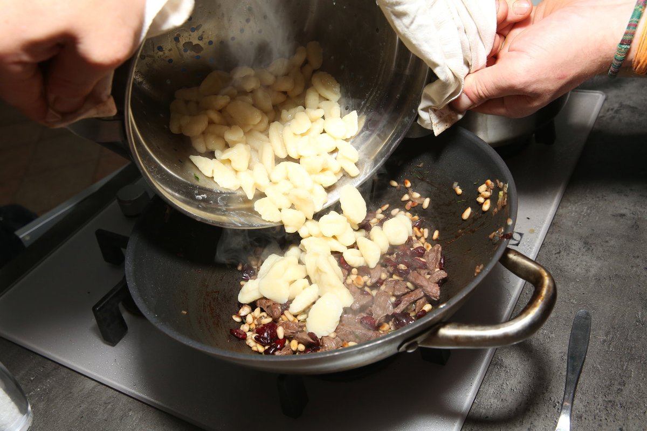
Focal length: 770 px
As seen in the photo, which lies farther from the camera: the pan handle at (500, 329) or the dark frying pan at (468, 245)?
dark frying pan
